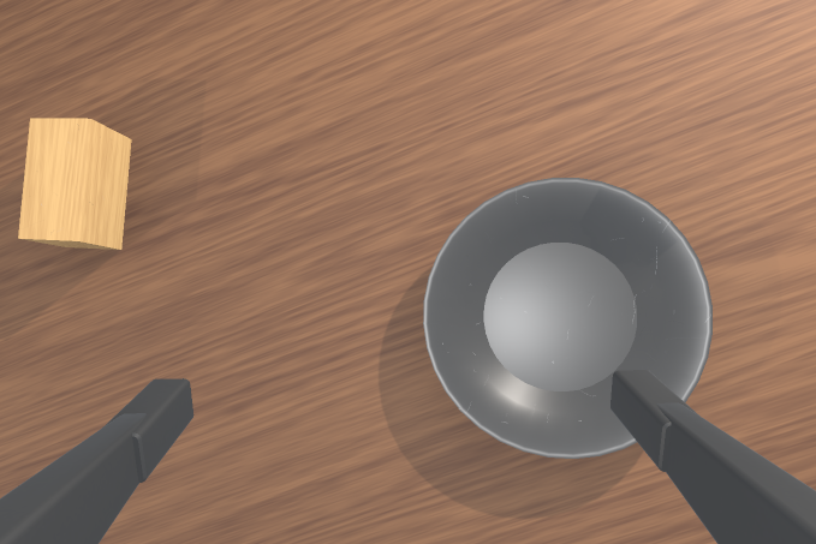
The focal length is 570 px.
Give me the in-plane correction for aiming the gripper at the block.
7.7 in to the left, then 1.5 in up

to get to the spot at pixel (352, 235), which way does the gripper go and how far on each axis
1.2 in to the left, then 0.3 in up, then 8.6 in forward

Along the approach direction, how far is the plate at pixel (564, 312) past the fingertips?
7.1 in

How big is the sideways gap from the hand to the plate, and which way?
3.7 in to the right

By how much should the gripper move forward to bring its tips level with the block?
8.5 in

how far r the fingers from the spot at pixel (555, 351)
8.0 in

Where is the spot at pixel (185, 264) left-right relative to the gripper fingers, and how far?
5.5 in to the left

